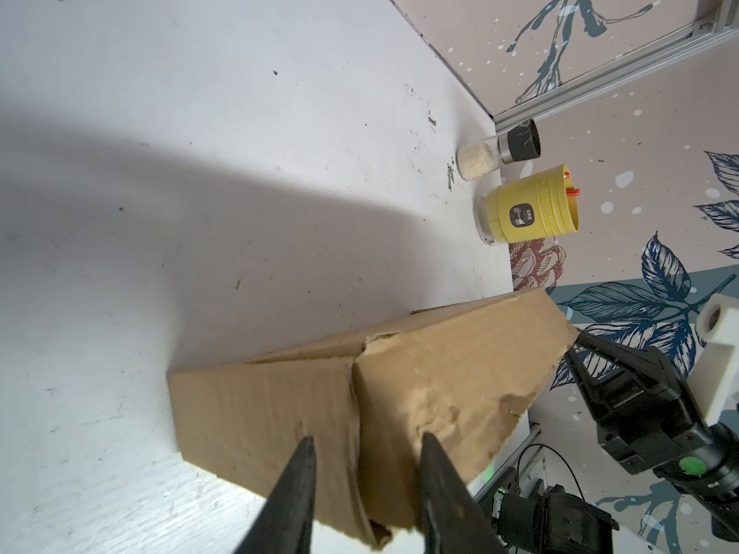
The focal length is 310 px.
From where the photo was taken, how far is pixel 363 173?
1.210 ft

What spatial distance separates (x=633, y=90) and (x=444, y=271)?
1.995 feet

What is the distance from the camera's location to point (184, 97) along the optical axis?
0.735 feet

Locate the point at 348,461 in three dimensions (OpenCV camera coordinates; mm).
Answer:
(-7, 57, 104)

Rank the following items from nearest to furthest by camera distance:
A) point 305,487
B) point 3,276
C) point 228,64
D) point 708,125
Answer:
point 305,487, point 3,276, point 228,64, point 708,125

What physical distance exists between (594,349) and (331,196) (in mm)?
282

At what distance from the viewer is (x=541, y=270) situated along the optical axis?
2.529ft

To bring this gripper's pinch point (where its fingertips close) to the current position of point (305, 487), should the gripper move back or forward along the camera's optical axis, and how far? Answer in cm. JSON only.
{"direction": "back", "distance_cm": 1.7}

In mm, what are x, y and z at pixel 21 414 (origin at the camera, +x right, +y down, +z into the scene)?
(-168, 62, 150)

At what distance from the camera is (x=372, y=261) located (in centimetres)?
36.3

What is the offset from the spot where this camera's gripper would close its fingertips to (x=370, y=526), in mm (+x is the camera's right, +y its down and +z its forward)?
(2, 23, 3)

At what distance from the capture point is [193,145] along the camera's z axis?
22.5 centimetres

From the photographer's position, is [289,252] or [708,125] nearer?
[289,252]

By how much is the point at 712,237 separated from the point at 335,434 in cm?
80.5

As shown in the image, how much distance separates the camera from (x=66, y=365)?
0.163 meters

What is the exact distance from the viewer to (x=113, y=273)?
7.17 inches

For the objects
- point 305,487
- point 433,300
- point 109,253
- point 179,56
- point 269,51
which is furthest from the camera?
point 433,300

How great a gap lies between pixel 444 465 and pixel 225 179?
0.776 feet

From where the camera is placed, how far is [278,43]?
11.60 inches

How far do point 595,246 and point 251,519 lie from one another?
2.590 feet

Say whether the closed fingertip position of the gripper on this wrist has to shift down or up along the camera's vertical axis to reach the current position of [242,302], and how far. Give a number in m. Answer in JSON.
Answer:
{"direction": "up", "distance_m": 0.031}

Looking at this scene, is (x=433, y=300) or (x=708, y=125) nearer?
(x=433, y=300)

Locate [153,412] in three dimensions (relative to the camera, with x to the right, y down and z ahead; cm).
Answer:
(-13.1, 7.7, 19.0)

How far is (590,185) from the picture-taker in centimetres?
71.0

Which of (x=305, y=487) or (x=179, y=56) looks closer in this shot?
(x=305, y=487)

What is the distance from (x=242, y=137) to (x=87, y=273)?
0.473 feet

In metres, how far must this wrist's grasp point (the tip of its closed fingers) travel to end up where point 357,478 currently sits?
0.015
